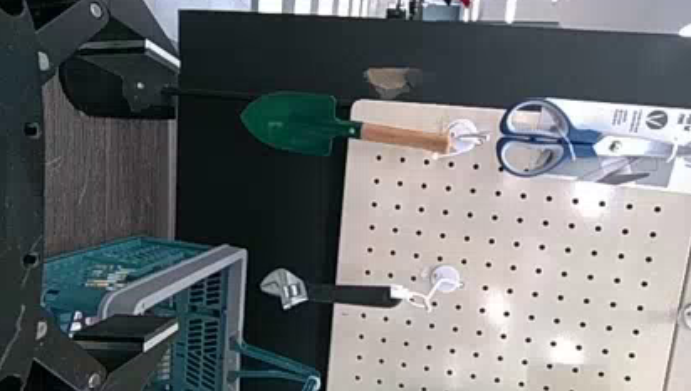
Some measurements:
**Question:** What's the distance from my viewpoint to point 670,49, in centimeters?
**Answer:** 44.9 cm.

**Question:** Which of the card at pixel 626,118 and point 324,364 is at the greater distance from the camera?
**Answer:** Point 324,364.

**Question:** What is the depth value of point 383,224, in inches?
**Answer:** 18.7 in.

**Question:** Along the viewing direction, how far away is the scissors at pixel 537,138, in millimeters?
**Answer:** 368 mm.

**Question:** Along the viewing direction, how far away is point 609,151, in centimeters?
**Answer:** 35.2 cm.

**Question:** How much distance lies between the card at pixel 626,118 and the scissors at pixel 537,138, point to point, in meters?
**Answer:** 0.081 m.

